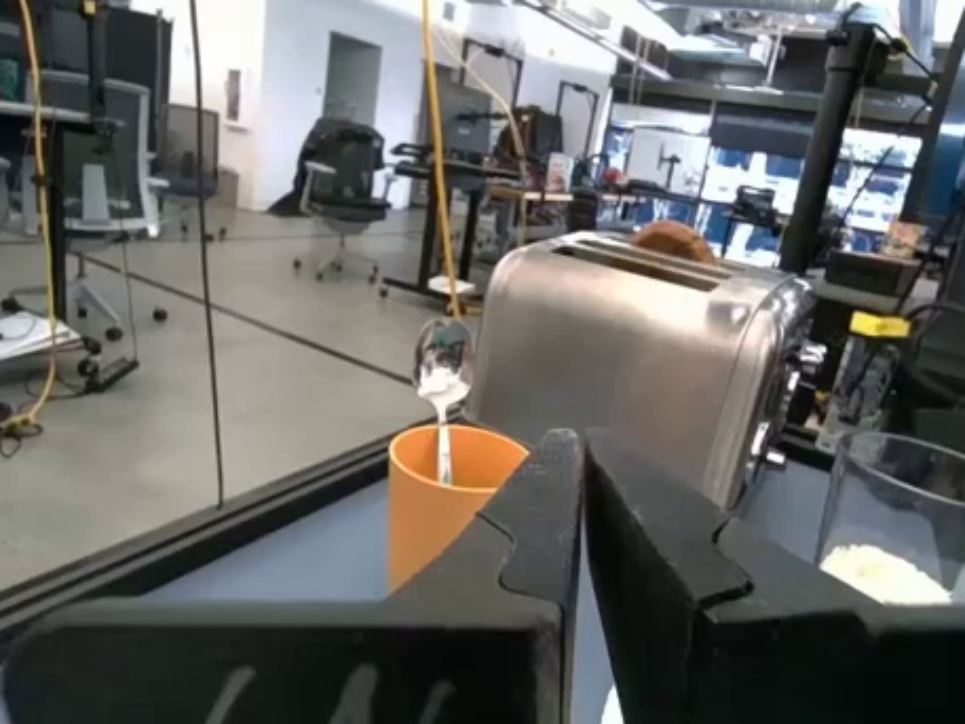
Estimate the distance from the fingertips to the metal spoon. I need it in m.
0.293 m
